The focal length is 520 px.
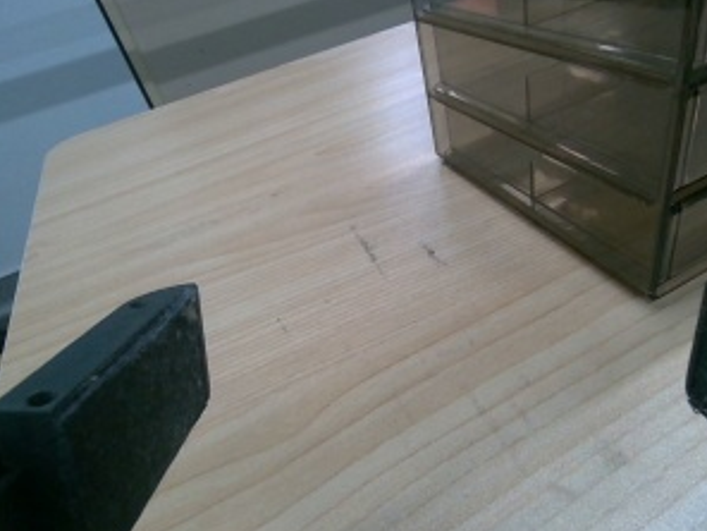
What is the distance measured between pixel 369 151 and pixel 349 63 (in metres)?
0.157

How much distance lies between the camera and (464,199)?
22.8 centimetres

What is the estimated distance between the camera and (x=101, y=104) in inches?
48.08

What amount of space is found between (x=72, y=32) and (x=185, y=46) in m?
0.231

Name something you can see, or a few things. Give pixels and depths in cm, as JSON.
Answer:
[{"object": "drawer box", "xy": [658, 118], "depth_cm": 12.6}]

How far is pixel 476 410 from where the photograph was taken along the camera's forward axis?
0.477 feet

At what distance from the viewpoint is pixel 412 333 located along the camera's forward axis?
17.4 centimetres

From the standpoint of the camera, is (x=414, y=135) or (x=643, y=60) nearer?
(x=643, y=60)

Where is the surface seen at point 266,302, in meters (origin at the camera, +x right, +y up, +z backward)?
(-0.033, -0.014, -0.204)

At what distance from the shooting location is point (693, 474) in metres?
0.117

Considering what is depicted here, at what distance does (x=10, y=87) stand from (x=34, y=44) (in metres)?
0.105

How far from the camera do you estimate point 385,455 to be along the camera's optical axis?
14.2 cm

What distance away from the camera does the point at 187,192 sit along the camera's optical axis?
29.4 cm

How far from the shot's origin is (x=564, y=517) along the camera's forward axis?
0.117 metres

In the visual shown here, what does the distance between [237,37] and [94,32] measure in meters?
0.314

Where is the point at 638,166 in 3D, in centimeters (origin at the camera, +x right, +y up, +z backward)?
(7.9, 2.8, -13.8)

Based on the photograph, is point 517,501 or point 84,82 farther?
point 84,82
